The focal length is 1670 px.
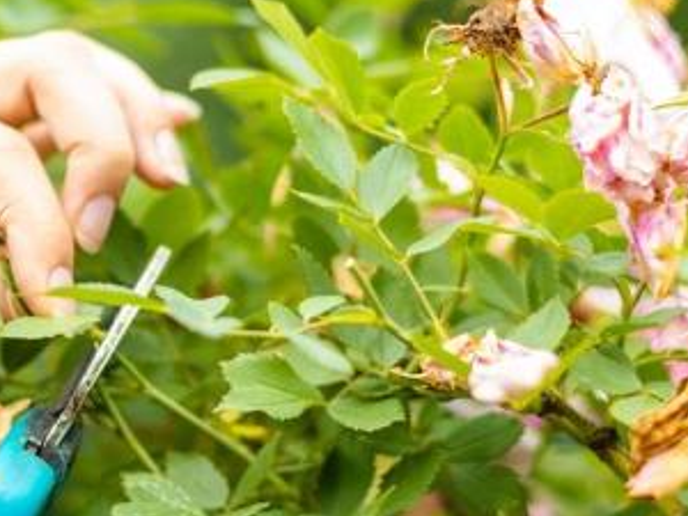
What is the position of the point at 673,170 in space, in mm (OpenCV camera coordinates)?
(86, -23, 455)

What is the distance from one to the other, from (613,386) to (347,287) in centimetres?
10

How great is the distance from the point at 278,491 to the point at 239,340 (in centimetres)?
6

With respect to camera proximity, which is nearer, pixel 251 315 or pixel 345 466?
pixel 345 466

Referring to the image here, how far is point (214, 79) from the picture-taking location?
0.51m

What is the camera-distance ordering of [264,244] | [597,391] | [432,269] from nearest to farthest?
[597,391] → [432,269] → [264,244]

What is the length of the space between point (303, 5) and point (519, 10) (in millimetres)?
349

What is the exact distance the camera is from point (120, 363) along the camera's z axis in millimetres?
526

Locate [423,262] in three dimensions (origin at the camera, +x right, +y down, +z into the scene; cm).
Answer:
(2, 0, 54)

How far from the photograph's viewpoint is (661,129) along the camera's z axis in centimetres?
46

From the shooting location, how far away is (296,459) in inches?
20.7

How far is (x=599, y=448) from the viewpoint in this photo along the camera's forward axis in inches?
18.6

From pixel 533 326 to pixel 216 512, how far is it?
112 mm

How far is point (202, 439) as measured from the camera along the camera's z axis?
24.3 inches

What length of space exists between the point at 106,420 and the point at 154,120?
115mm

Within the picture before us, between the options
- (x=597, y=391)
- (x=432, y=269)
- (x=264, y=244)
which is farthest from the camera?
(x=264, y=244)

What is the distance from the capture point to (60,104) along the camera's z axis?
0.58 m

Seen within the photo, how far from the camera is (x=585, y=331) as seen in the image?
1.54ft

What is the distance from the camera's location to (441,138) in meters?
0.51

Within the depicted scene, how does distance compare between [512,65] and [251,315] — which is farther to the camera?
[251,315]

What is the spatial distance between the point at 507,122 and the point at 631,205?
2.0 inches

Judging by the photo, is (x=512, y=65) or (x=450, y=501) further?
(x=450, y=501)

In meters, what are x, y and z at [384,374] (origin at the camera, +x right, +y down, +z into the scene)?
(0.01, 0.03, 0.47)
